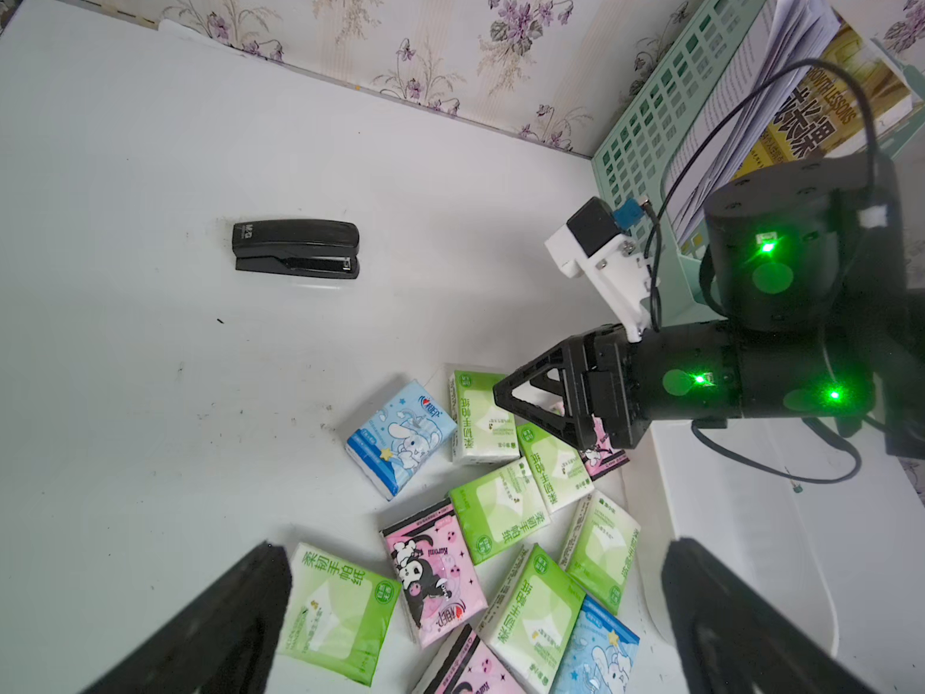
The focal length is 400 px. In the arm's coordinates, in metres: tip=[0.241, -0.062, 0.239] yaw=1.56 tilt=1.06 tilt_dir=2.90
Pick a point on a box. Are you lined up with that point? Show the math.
Box: pixel (424, 542)
Where the gripper would land if lowered straight down: (359, 580)
Error right in the image: about 0.042 m
Error up in the image: about 0.022 m
Image right, in the arm's axes = (cos(yaw), sin(yaw)) = (cos(1.56), sin(1.56)) = (0.011, 1.000)
Image up, in the arm's axes = (-sin(yaw), cos(yaw)) = (-1.000, 0.011)
Move = error right * image right + error up * image up = 0.042 * (0.011, 1.000) + 0.022 * (-1.000, 0.011) = (-0.022, 0.042) m
Target = tip + move = (0.241, -0.062) + (-0.022, 0.042) = (0.219, -0.020) m
Distance to move = sqrt((-0.022)^2 + 0.042^2) = 0.047 m
Lined up (within 0.02 m)? 0.047 >= 0.02, so no
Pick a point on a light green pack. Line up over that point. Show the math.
Light green pack: pixel (341, 601)
Where the gripper would land if lowered straight down: (359, 580)
Error right in the image: about -0.009 m
Error up in the image: about -0.011 m
Image right, in the arm's axes = (cos(yaw), sin(yaw)) = (cos(1.56), sin(1.56)) = (0.011, 1.000)
Image up, in the arm's axes = (-sin(yaw), cos(yaw)) = (-1.000, 0.011)
Move = error right * image right + error up * image up = -0.009 * (0.011, 1.000) + (-0.011) * (-1.000, 0.011) = (0.011, -0.009) m
Target = tip + move = (0.241, -0.062) + (0.011, -0.009) = (0.252, -0.071) m
Distance to move = sqrt(0.011^2 + (-0.009)^2) = 0.014 m
Already lined up (within 0.02 m)? 0.014 < 0.02, so yes
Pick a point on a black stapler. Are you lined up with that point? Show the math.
Black stapler: pixel (302, 246)
Where the gripper would land if lowered straight down: (359, 580)
Error right in the image: about -0.084 m
Error up in the image: about 0.231 m
Image right, in the arm's axes = (cos(yaw), sin(yaw)) = (cos(1.56), sin(1.56)) = (0.011, 1.000)
Image up, in the arm's axes = (-sin(yaw), cos(yaw)) = (-1.000, 0.011)
Move = error right * image right + error up * image up = -0.084 * (0.011, 1.000) + 0.231 * (-1.000, 0.011) = (-0.232, -0.081) m
Target = tip + move = (0.241, -0.062) + (-0.232, -0.081) = (0.009, -0.143) m
Distance to move = sqrt((-0.232)^2 + (-0.081)^2) = 0.246 m
Lined up (within 0.02 m)? 0.246 >= 0.02, so no
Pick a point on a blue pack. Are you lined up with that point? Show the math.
Blue pack: pixel (393, 443)
Where the gripper would land if lowered straight down: (359, 580)
Error right in the image: about 0.013 m
Error up in the image: about 0.086 m
Image right, in the arm's axes = (cos(yaw), sin(yaw)) = (cos(1.56), sin(1.56)) = (0.011, 1.000)
Image up, in the arm's axes = (-sin(yaw), cos(yaw)) = (-1.000, 0.011)
Move = error right * image right + error up * image up = 0.013 * (0.011, 1.000) + 0.086 * (-1.000, 0.011) = (-0.086, 0.014) m
Target = tip + move = (0.241, -0.062) + (-0.086, 0.014) = (0.155, -0.048) m
Distance to move = sqrt((-0.086)^2 + 0.014^2) = 0.087 m
Lined up (within 0.02 m)? 0.087 >= 0.02, so no
